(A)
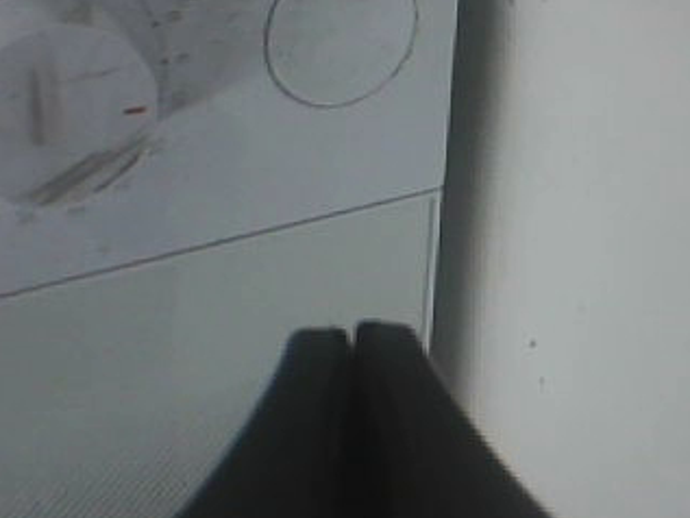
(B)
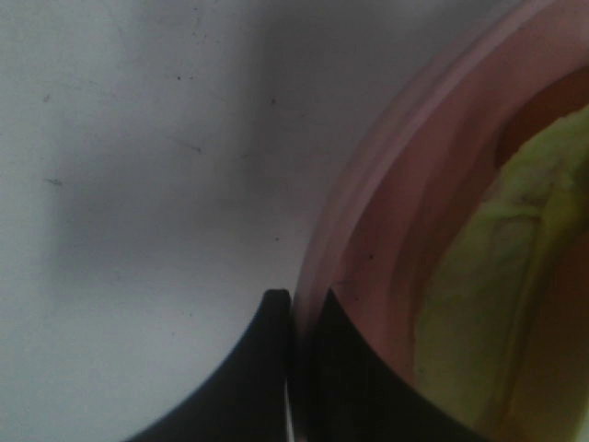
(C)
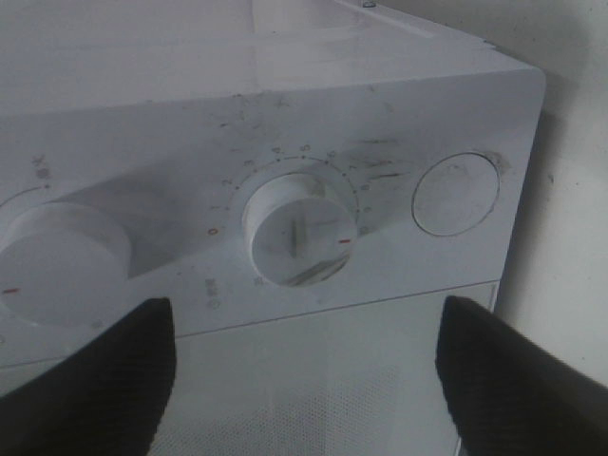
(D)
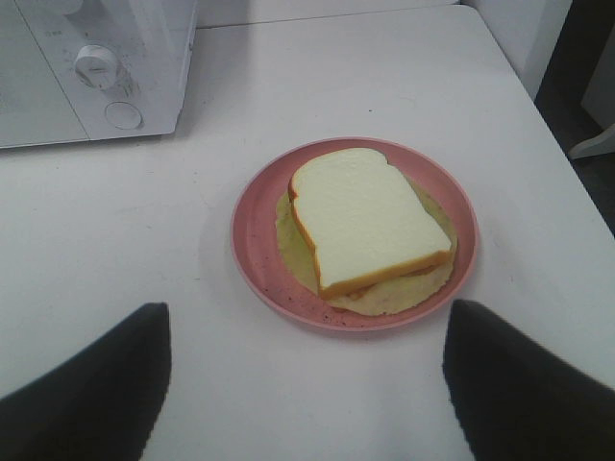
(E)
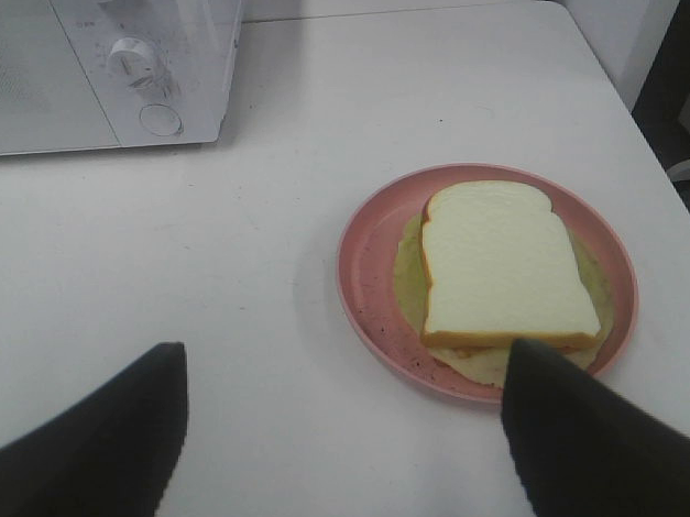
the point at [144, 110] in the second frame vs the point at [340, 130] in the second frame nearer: the point at [144, 110] in the second frame
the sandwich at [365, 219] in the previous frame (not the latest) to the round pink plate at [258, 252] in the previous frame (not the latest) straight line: 0.103 m
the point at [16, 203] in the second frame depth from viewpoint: 0.143 m
